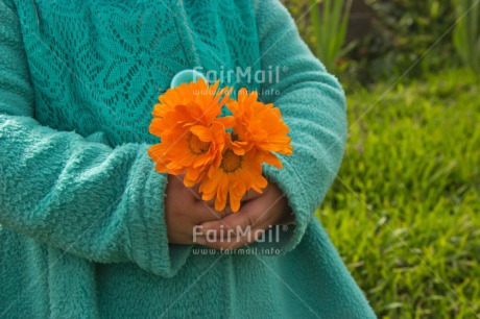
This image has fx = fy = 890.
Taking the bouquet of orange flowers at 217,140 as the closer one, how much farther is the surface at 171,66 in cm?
~18.5 cm.

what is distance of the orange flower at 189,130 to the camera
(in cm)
~68.0 cm.

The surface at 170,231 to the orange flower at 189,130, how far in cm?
~12.1 cm.

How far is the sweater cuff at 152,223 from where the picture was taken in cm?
~74.4 cm.

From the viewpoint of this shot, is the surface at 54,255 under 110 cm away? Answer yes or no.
Yes.

